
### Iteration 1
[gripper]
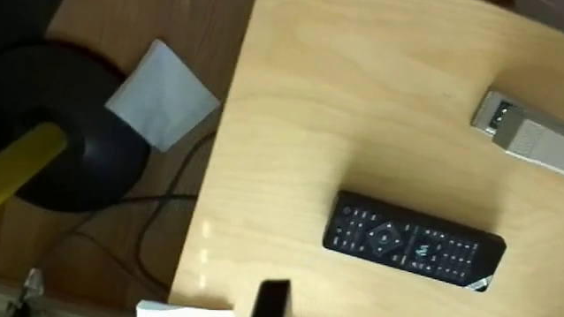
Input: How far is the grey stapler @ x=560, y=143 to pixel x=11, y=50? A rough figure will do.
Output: Somewhere around 42 inches.

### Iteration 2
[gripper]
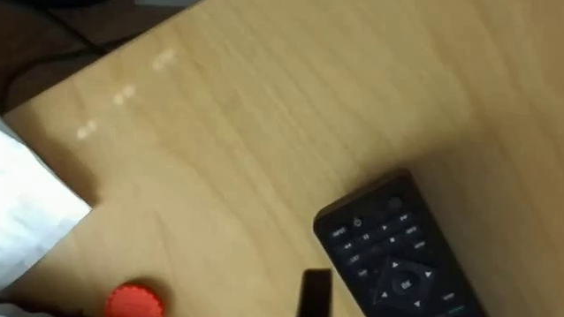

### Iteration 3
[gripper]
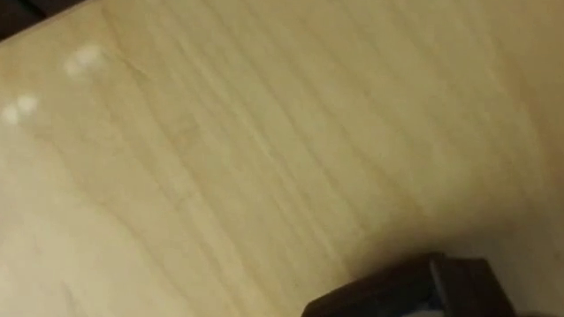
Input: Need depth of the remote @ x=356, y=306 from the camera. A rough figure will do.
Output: I'd say 8 inches.
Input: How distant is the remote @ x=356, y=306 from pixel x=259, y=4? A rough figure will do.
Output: approx 4 inches
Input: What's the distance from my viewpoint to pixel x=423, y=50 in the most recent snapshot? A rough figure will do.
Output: I'd estimate 8 inches.
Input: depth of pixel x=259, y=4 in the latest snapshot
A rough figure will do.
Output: 8 inches or so.
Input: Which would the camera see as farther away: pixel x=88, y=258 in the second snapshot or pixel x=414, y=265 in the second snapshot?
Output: Looks like pixel x=88, y=258 in the second snapshot.
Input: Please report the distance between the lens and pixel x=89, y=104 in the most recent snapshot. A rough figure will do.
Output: Looks like 9 inches.
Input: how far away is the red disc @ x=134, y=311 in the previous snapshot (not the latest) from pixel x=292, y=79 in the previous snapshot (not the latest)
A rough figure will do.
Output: The distance is about 6 inches.
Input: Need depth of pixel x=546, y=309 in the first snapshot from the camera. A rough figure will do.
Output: Roughly 24 inches.
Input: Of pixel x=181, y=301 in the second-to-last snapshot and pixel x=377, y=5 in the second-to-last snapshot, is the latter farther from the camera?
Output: No.
